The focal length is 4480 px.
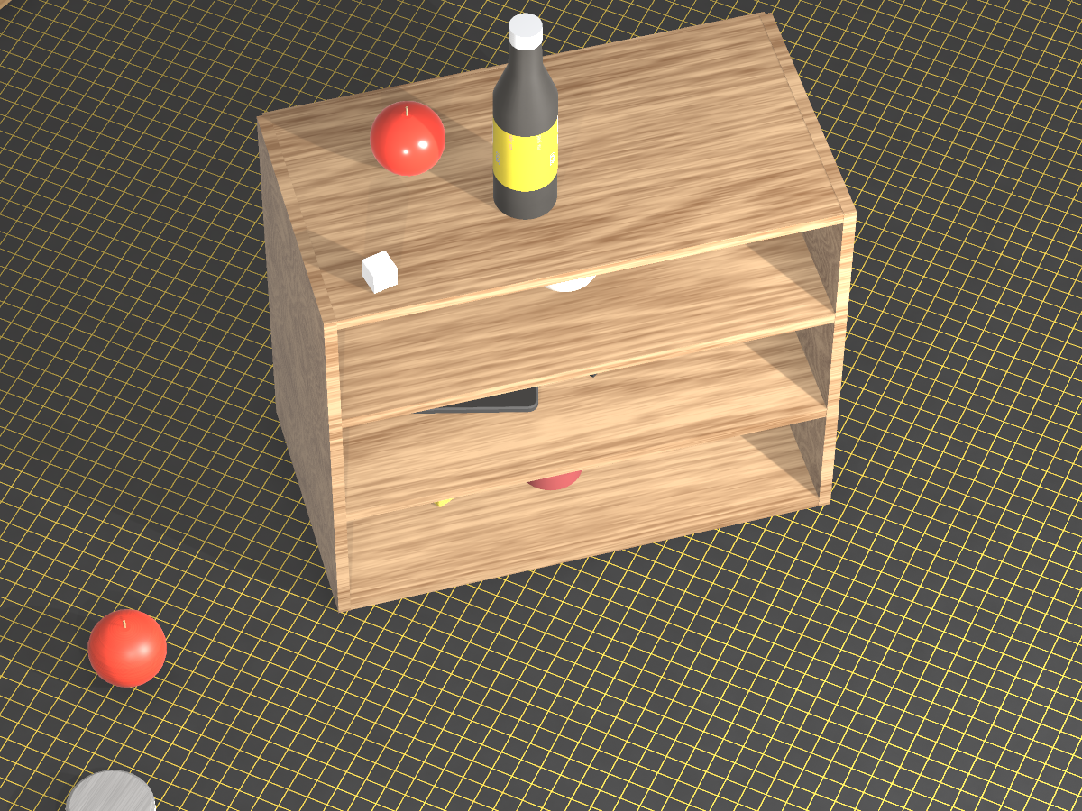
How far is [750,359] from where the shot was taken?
14.572 ft

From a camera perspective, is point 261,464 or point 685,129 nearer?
point 685,129

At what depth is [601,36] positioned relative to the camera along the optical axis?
16.177 ft

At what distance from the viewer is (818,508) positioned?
14.846 feet

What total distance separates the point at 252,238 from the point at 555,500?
0.481 meters

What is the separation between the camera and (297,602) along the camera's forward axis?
444.9 cm

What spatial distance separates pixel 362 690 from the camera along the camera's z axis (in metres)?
4.383

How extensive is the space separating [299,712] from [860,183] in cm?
89.9

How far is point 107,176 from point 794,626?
929 mm

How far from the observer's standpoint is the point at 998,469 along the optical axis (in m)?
4.558

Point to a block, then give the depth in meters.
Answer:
(380, 271), 4.097 meters

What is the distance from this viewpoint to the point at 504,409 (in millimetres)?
4393

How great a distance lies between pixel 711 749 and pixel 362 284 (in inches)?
23.49

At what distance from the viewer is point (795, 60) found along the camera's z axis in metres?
4.909

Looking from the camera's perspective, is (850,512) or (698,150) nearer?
(698,150)

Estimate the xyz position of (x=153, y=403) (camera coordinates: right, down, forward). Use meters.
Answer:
(-0.398, -0.002, 4.606)

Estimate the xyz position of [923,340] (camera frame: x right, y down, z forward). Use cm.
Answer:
(39.9, -6.8, 466.3)
